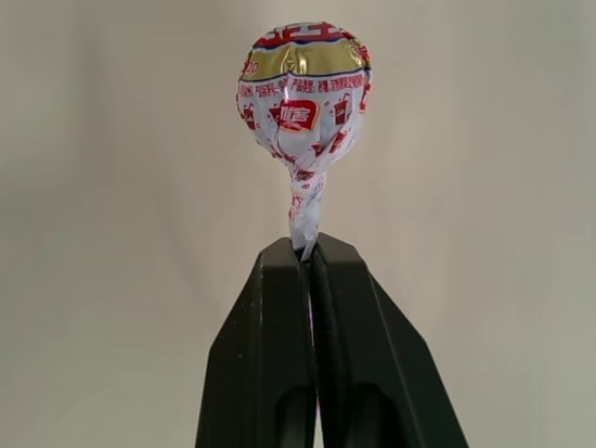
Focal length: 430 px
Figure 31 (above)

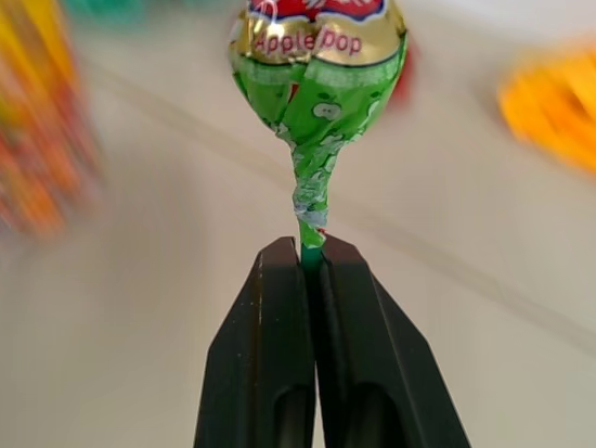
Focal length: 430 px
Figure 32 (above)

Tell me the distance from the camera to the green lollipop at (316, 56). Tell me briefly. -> Depth: 3.0 in.
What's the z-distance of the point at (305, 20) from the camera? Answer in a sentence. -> Its depth is about 3.0 in.
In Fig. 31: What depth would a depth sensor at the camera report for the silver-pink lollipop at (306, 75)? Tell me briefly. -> Roughly 3.2 in from the viewpoint.
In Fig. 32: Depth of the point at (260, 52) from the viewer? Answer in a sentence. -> The depth is 3.1 in.
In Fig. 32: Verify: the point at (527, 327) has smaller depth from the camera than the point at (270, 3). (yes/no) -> no
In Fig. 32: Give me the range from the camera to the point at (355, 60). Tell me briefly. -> 3.0 in.
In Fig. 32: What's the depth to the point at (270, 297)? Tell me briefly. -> Depth: 2.8 in.
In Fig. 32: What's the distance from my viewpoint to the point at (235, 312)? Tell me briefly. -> 2.8 in or so.
